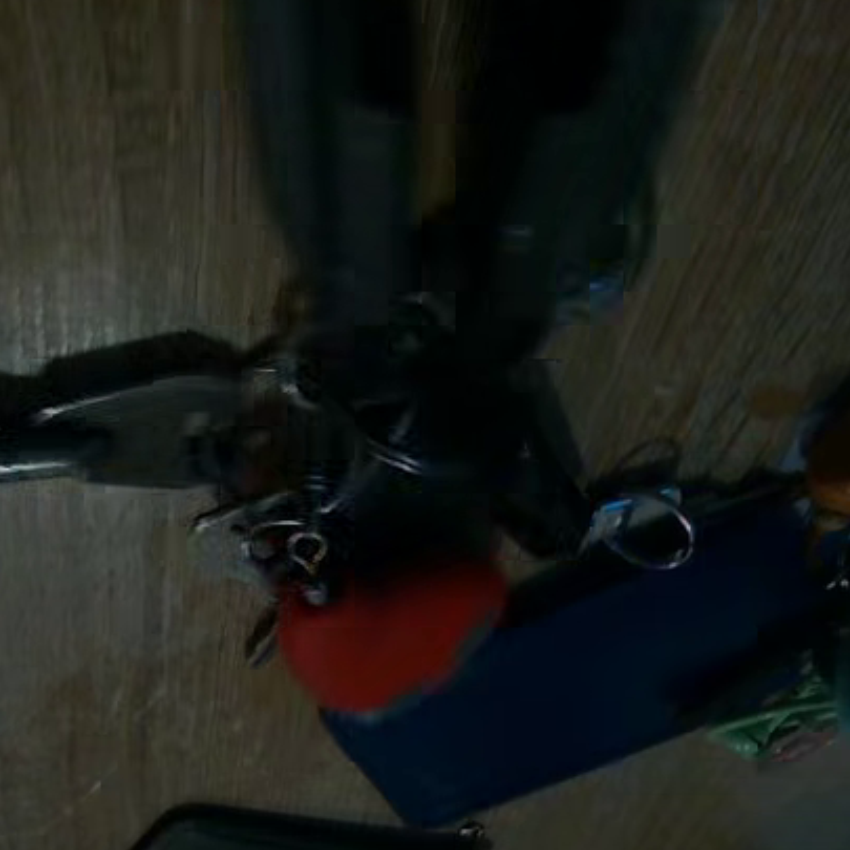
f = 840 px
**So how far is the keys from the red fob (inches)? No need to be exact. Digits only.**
1

